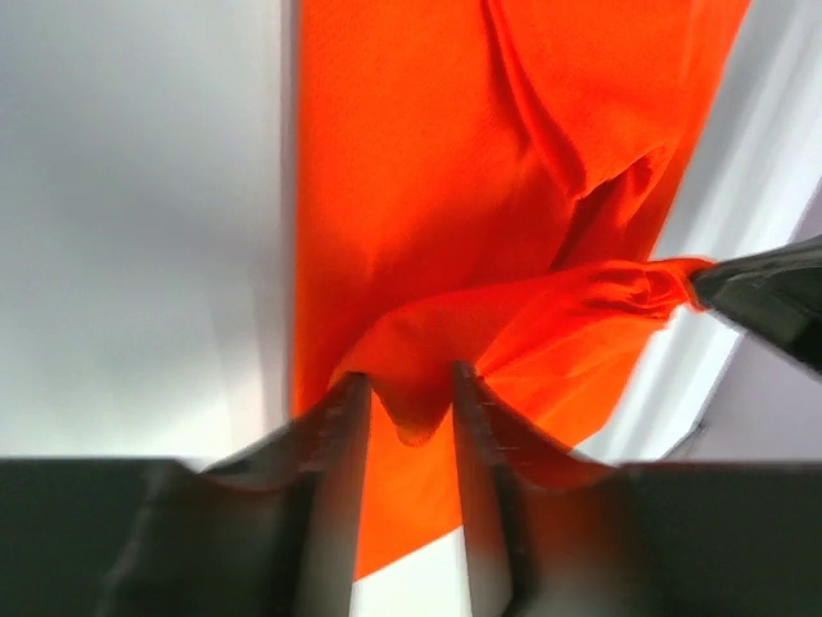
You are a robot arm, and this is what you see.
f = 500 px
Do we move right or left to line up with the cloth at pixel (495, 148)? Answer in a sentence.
For the cloth, it's right.
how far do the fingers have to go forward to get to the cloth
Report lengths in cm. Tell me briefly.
Around 6.4 cm to go.
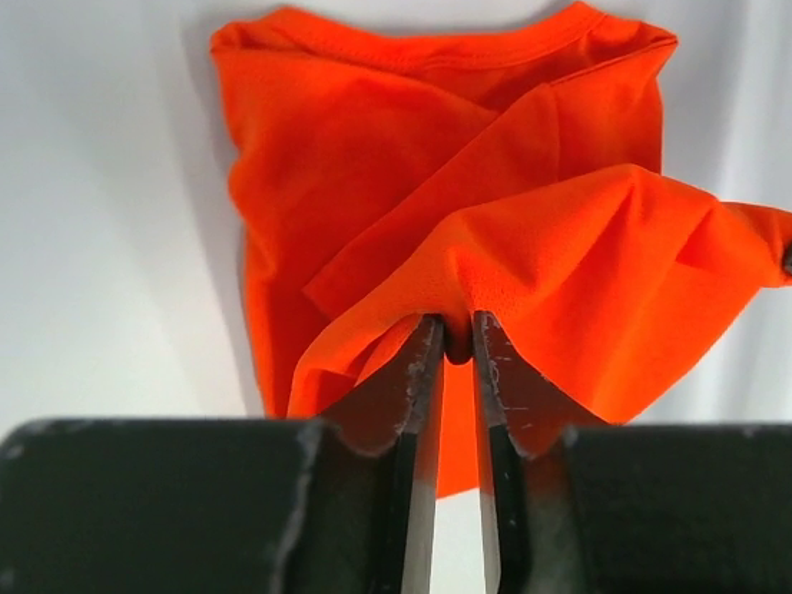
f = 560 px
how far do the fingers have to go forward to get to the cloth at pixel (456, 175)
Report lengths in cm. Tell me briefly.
Around 7.9 cm to go.
